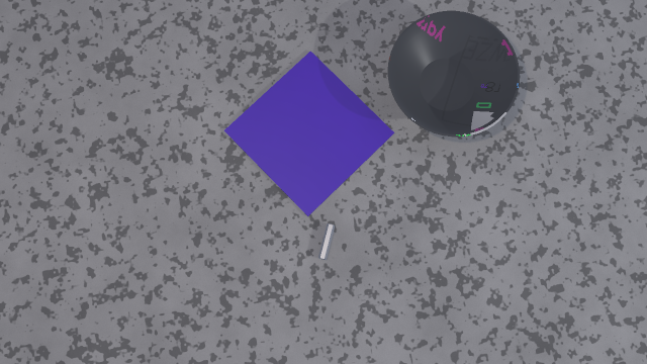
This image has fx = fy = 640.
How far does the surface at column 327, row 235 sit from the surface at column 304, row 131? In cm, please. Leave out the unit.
9.3

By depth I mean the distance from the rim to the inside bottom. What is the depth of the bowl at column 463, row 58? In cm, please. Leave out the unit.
3.0

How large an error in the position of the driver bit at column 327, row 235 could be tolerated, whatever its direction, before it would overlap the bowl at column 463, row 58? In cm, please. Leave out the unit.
11.0

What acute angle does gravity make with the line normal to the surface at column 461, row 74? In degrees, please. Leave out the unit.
0

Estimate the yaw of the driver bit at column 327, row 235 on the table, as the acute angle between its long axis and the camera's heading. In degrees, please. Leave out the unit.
12

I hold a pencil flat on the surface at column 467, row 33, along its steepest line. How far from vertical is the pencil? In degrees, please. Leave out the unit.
45

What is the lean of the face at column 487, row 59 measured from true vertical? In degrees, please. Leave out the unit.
46

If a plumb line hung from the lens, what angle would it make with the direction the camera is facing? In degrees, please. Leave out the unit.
10

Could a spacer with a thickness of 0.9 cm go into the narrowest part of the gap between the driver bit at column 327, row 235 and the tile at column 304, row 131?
yes

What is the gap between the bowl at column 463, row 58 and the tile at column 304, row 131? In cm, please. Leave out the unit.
2.7

